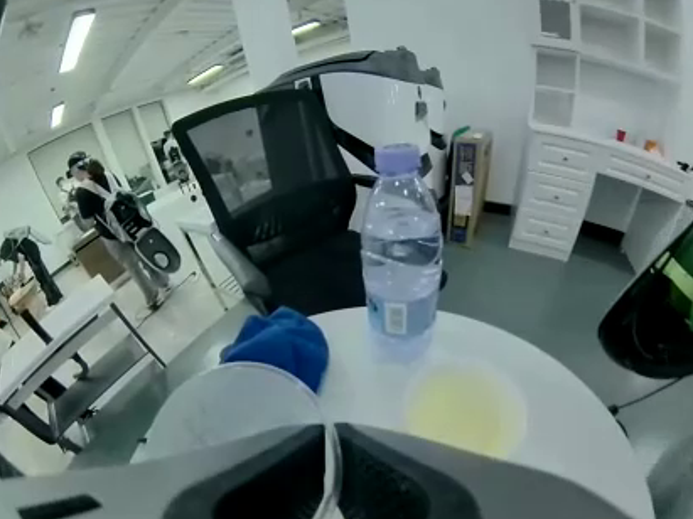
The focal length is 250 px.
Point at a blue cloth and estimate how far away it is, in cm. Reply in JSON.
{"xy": [277, 342], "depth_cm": 23.8}
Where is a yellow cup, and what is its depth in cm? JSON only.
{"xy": [467, 411], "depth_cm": 13.9}
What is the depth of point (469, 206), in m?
1.332
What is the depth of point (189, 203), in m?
2.959
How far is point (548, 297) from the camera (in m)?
1.087
